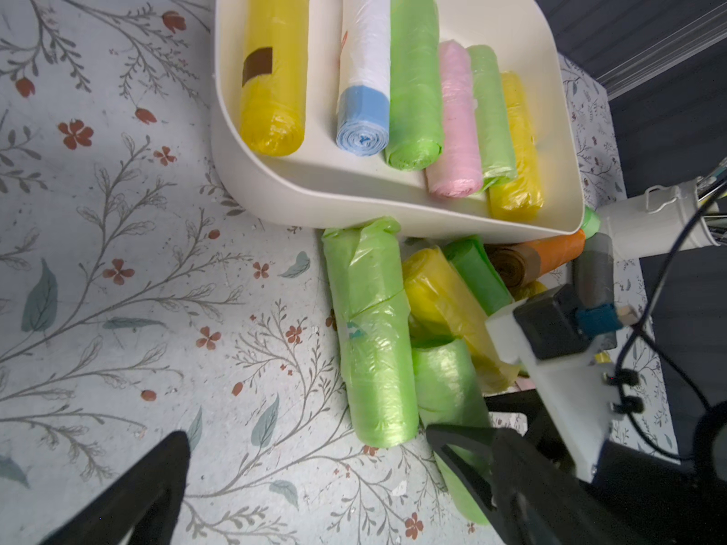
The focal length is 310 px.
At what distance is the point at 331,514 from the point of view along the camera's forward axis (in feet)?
0.700

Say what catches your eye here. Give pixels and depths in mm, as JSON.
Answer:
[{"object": "storage box", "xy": [327, 199], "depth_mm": 166}]

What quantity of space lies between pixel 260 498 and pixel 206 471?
0.128 feet

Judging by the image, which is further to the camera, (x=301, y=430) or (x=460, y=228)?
(x=460, y=228)

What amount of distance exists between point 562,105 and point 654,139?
0.453m

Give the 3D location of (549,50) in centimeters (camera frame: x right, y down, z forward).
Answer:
(20.7, -23.4, 36.3)

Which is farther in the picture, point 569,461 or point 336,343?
point 336,343

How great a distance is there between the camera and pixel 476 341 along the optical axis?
0.844ft

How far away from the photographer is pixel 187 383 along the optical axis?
6.95 inches

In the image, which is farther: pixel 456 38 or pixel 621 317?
pixel 456 38

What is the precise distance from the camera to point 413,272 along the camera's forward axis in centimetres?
24.2

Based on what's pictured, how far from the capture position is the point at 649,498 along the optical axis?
6.08 inches

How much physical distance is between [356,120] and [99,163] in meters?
0.171

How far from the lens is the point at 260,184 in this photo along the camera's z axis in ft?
0.520

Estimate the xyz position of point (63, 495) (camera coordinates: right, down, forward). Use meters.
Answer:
(-0.150, 0.104, 0.139)

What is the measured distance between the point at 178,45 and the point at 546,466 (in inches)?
11.46

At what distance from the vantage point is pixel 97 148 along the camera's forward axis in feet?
0.554

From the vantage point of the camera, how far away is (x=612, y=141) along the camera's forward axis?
0.643 m
